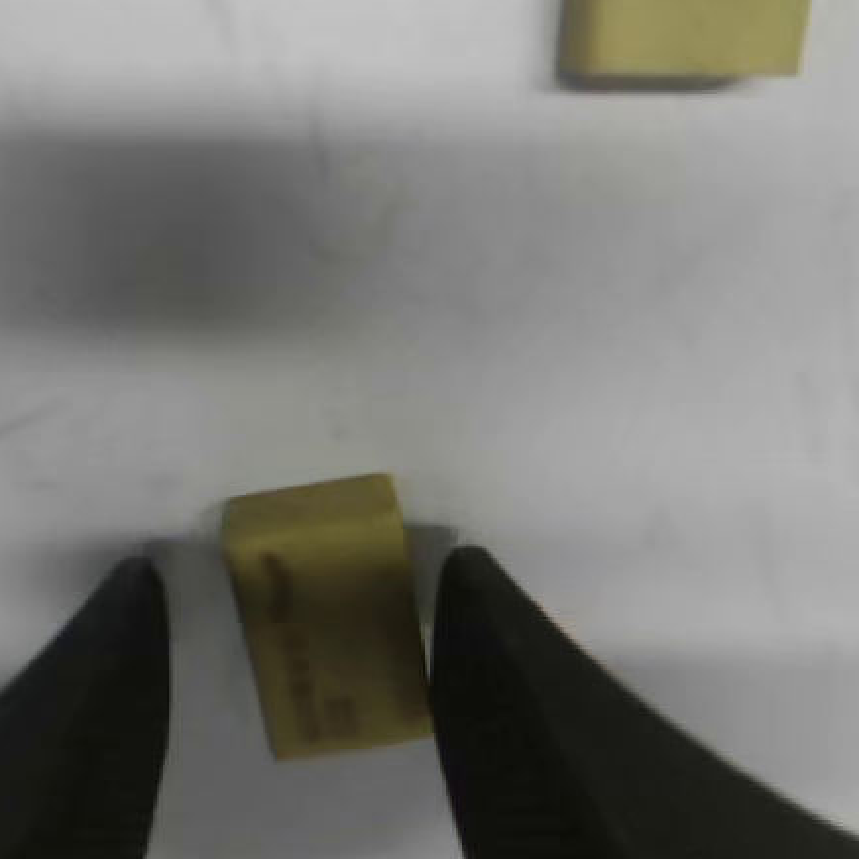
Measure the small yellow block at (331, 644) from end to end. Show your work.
True span ≈ 3.3 cm
Edges: (304, 486), (350, 747)
Apparent span = √((350 - 304)² + (747 - 486)²) = 265 px
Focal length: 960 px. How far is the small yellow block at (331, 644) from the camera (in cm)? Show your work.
Distance = focal length · true span / apparent span = 960 · 3.3 / 265 = 12.0 cm
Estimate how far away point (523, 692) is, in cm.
8.6
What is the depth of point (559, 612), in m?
0.123
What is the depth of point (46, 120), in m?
0.100
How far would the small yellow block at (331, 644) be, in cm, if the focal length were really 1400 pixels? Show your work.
Distance = focal length · true span / apparent span = 1400 · 3.3 / 265 = 17.4 cm
